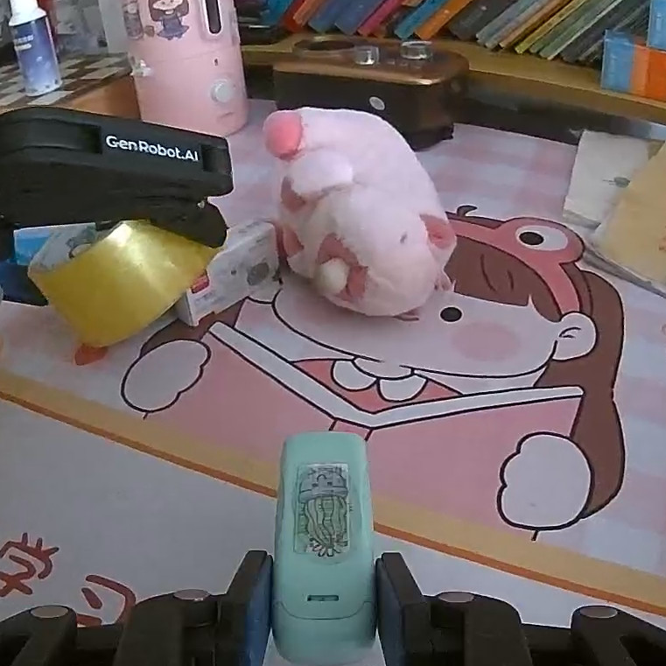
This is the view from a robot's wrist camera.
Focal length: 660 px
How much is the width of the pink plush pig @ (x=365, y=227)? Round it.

7 cm

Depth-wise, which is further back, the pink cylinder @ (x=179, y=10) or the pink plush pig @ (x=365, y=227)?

the pink cylinder

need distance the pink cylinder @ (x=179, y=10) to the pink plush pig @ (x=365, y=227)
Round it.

27 cm

